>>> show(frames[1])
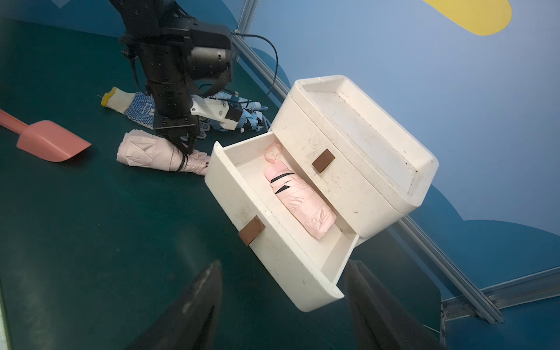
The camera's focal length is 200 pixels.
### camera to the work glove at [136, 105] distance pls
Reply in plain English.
The scene depth at the work glove at [136, 105] is 47.2 cm.

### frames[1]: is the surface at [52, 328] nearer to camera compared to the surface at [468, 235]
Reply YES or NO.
YES

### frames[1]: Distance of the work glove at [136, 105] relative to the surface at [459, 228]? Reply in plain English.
distance from the surface at [459, 228] to the work glove at [136, 105] is roughly 89.3 cm

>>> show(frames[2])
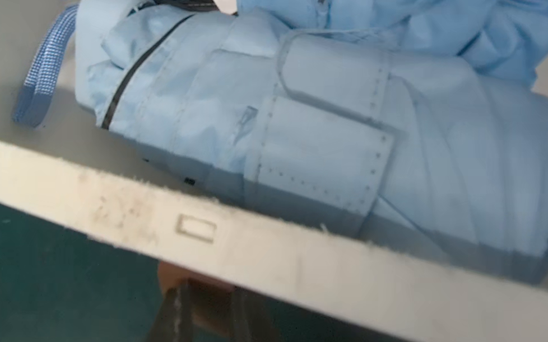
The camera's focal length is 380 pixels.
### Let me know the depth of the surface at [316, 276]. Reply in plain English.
The camera sees the surface at [316, 276] at a depth of 8.3 cm.

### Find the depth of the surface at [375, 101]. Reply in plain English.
The camera is separated from the surface at [375, 101] by 10.1 cm.

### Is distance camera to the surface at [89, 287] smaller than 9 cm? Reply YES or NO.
NO

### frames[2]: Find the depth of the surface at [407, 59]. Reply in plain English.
Looking through the camera, the surface at [407, 59] is about 10.8 cm away.

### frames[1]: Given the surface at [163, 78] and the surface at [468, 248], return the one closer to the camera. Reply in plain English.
Of the surface at [163, 78] and the surface at [468, 248], the one in front from the camera's view is the surface at [163, 78].

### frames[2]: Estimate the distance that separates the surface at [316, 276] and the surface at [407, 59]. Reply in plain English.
The Euclidean distance from the surface at [316, 276] to the surface at [407, 59] measures 6.1 cm.

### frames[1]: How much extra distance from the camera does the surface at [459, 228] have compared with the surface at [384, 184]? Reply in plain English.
Relative to the surface at [384, 184], the surface at [459, 228] is further back by 25.6 cm.

